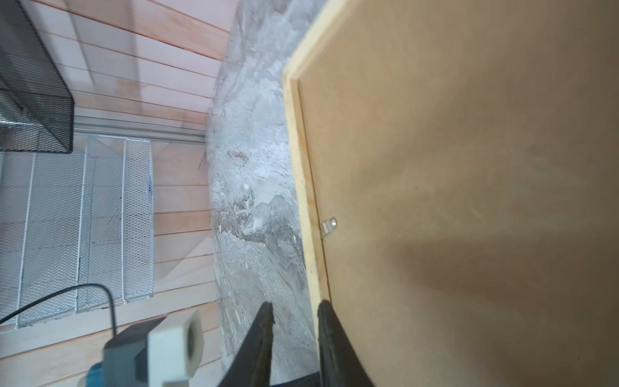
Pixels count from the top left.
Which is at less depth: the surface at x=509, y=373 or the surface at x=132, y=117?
surface at x=509, y=373
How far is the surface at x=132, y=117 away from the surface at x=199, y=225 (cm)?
32.0
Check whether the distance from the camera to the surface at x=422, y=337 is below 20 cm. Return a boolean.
True
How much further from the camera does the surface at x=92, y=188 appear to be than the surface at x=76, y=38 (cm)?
13.8
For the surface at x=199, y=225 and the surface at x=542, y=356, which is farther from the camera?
surface at x=199, y=225
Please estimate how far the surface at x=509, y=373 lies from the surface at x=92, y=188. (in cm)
69.3
